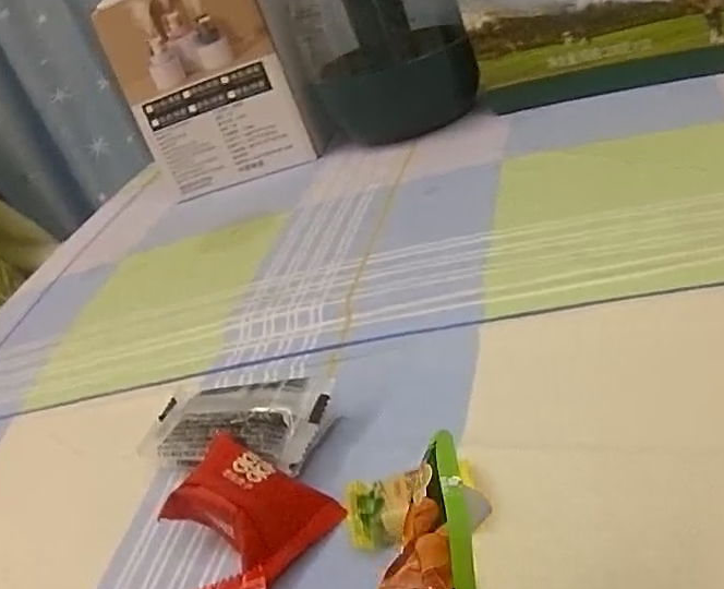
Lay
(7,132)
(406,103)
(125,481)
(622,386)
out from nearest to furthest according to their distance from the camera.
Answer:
(622,386)
(125,481)
(406,103)
(7,132)

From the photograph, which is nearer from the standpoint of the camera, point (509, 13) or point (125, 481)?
point (125, 481)

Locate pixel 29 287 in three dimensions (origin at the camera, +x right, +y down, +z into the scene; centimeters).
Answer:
(-28.2, -1.5, 65.9)

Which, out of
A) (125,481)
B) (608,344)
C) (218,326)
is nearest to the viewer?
(608,344)

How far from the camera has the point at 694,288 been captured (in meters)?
0.327

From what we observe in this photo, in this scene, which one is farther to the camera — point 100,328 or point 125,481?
point 100,328

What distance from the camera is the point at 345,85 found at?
1.930 feet

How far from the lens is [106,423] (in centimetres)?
41.7

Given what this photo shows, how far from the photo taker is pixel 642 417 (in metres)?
0.275

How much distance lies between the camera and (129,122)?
4.226 feet

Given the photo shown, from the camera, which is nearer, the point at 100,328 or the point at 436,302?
the point at 436,302

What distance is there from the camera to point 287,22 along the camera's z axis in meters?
0.610

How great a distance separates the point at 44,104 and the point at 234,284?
0.971 meters

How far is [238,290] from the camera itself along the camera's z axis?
1.577 ft

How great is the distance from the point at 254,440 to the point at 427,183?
0.815 feet

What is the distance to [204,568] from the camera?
29.5cm

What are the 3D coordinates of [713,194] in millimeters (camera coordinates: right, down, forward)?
(173, -55, 381)

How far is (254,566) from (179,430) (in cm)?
9.3

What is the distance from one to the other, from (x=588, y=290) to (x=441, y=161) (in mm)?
212

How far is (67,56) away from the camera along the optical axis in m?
1.234

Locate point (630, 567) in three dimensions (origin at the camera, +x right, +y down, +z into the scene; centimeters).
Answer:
(8.0, 8.0, 22.4)

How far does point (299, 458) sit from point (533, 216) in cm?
19.4
